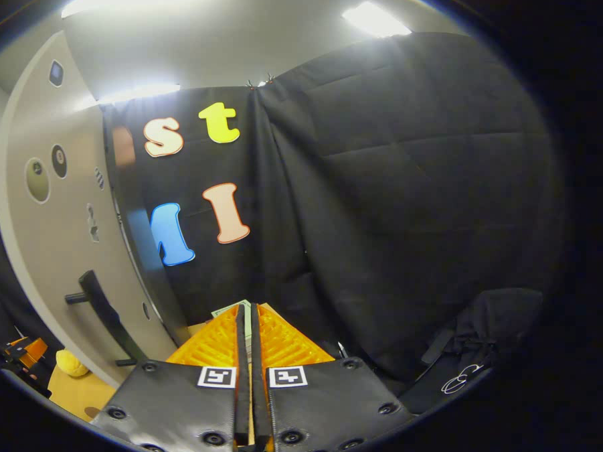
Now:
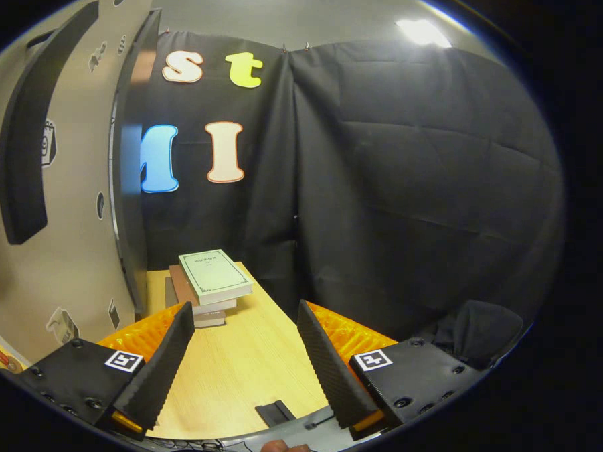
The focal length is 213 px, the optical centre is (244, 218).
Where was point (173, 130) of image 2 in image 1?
[175, 207]
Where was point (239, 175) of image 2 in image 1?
[245, 230]
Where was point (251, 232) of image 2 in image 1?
[270, 275]
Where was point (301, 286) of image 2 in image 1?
[326, 310]
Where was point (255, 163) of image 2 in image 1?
[257, 214]
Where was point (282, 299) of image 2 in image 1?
[311, 323]
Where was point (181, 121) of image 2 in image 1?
[179, 195]
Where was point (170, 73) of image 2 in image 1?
[153, 148]
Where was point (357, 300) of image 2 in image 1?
[380, 313]
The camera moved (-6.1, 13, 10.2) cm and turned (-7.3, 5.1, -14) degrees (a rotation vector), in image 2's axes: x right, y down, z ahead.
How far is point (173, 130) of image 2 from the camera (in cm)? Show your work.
Match in image 1: (175, 207)
Lens distortion: too large to triangulate
Depth ≈ 74.1 cm
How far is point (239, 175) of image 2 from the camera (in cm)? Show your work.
Match in image 1: (245, 230)
Lens distortion: too large to triangulate
Depth ≈ 93.1 cm
